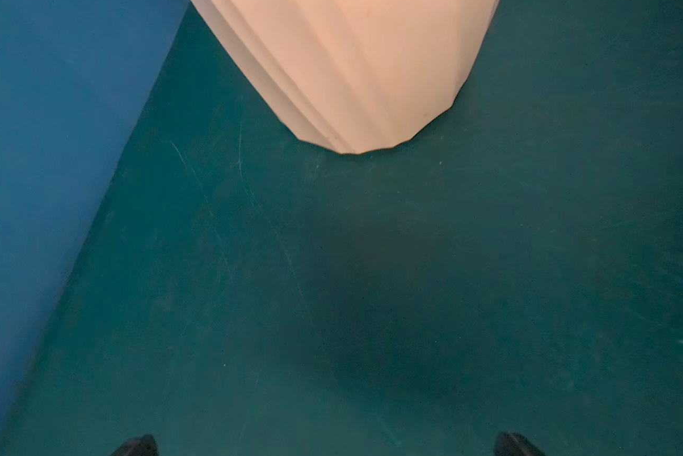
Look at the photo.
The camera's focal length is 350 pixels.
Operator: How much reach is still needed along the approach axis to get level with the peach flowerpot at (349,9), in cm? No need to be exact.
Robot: 8
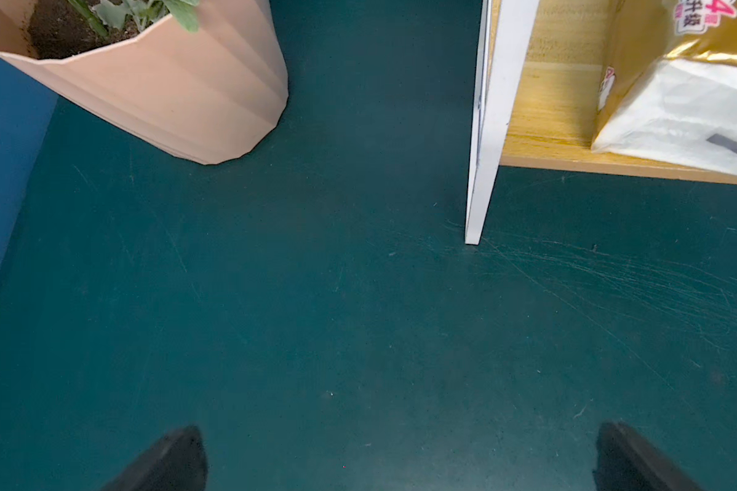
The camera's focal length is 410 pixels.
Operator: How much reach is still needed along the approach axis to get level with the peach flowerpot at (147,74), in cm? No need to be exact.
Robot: 20
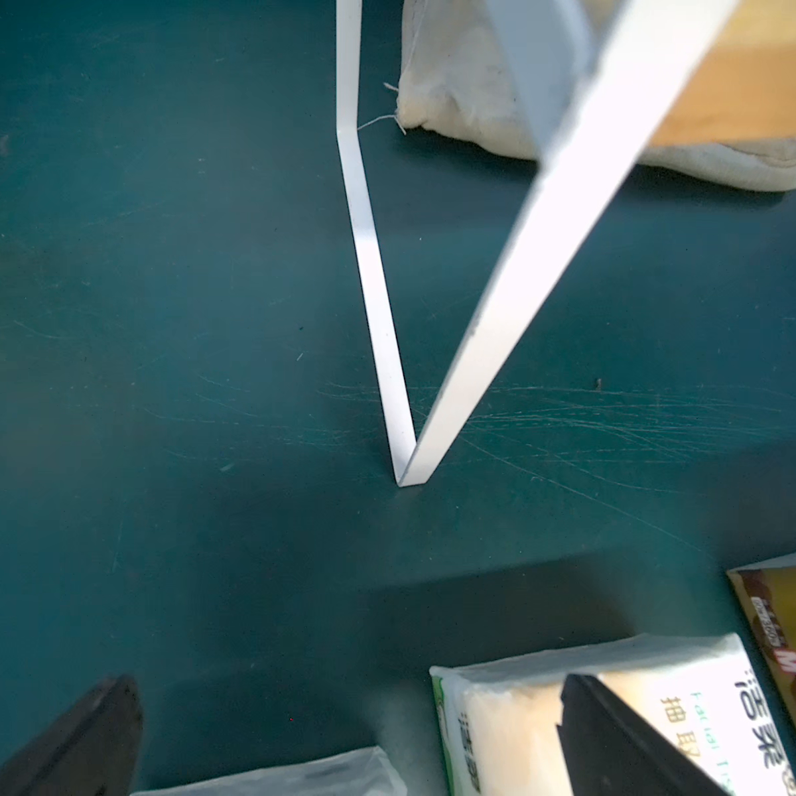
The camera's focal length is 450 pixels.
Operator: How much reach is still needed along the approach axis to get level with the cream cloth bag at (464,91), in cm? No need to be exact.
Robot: 23
